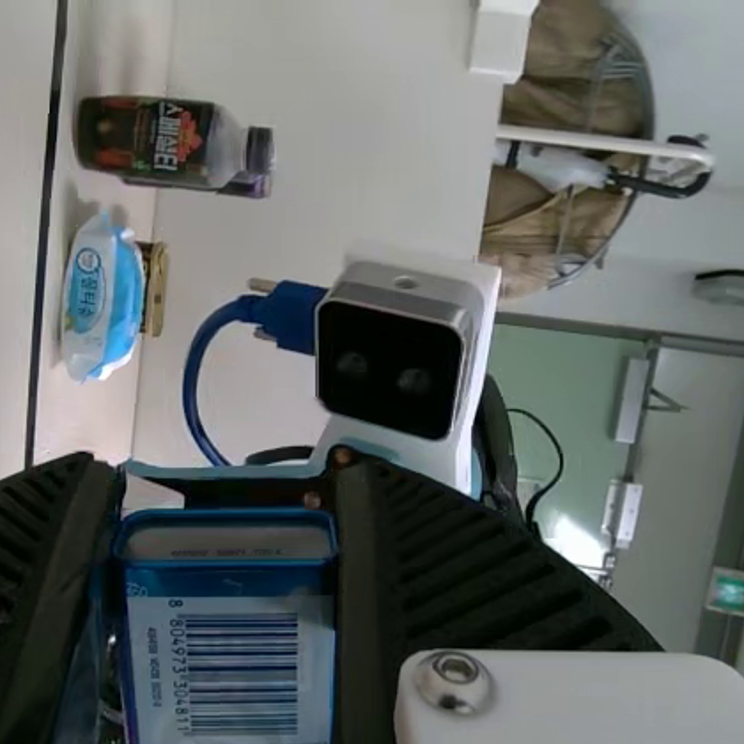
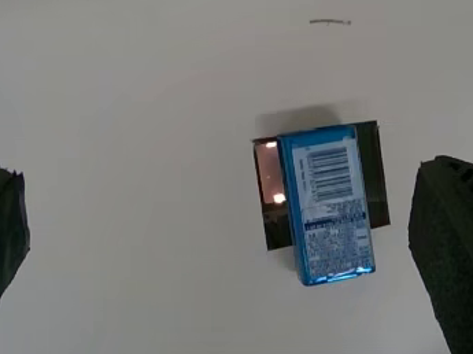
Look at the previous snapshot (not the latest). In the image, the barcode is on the left.
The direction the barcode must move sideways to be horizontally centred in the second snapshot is left.
